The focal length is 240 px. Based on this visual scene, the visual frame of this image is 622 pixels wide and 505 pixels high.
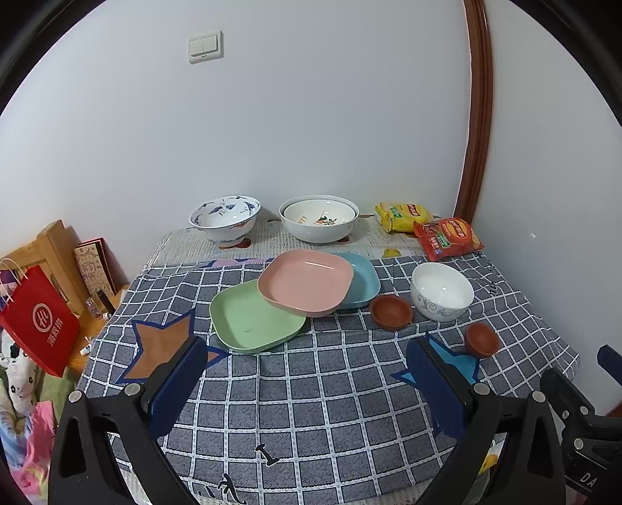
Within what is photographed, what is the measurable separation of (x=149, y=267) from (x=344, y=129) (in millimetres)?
611

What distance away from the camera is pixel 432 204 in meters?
0.714

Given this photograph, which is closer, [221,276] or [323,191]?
[221,276]

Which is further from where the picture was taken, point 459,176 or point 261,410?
point 459,176

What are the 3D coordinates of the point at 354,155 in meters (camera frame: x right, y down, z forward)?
(0.133, -0.319, 0.602)

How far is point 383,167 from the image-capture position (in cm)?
62.8

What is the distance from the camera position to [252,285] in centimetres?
41.8

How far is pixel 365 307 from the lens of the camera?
408mm

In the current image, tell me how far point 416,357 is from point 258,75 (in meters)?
0.652

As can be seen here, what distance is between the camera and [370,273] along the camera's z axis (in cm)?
44.9

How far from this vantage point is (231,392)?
0.911 feet

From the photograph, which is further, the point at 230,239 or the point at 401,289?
the point at 230,239

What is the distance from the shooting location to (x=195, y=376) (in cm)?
8.9

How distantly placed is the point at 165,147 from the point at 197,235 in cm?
27.5

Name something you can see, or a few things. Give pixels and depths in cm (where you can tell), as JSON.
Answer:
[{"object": "chequered cloth", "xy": [311, 408], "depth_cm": 26.6}, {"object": "blue plate", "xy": [362, 281], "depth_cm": 45.5}, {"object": "large white bowl", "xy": [319, 218], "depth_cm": 64.4}, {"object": "red paper bag", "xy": [39, 323]}, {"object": "pink plate", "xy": [307, 281], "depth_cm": 40.6}, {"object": "green plate", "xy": [253, 321], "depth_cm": 37.6}]

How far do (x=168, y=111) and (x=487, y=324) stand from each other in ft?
2.914

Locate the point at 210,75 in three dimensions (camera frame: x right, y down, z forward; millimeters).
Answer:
(-243, -494, 416)

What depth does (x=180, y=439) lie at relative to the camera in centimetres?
21.5
